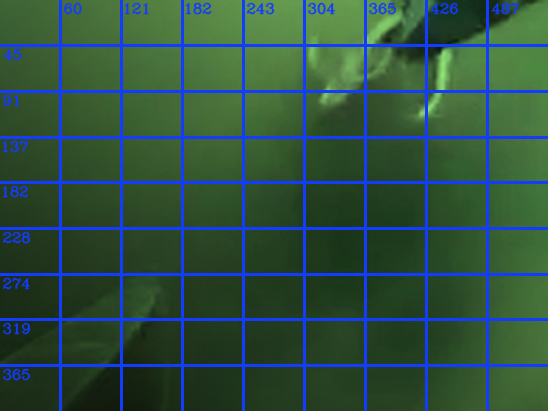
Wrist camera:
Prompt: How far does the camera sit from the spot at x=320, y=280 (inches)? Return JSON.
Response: {"answer_in": 11.8}

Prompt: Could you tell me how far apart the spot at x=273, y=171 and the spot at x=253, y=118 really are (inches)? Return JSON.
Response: {"answer_in": 0.9}

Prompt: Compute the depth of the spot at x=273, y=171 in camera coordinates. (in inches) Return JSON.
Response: {"answer_in": 12.5}

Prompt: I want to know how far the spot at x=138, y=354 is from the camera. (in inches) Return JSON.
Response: {"answer_in": 3.5}

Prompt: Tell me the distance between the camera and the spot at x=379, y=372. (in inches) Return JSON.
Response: {"answer_in": 11.3}

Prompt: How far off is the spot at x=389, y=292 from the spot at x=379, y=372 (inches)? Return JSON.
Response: {"answer_in": 1.1}

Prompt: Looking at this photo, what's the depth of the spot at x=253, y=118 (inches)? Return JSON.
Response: {"answer_in": 12.9}

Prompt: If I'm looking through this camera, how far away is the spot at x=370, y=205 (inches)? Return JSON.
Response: {"answer_in": 12.4}

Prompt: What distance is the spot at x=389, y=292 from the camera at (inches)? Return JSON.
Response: {"answer_in": 11.8}

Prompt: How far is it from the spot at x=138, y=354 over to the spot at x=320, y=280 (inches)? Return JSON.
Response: {"answer_in": 8.4}

